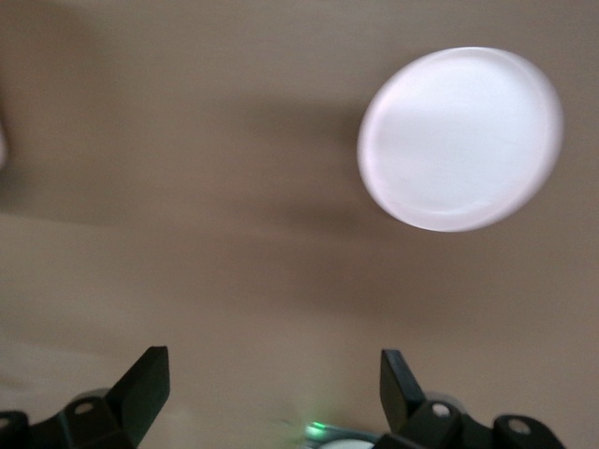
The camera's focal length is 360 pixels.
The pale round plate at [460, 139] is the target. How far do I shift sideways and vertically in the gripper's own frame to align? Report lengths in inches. right: 7.0in and up: 4.9in
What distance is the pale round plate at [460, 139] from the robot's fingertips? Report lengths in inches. 12.3in
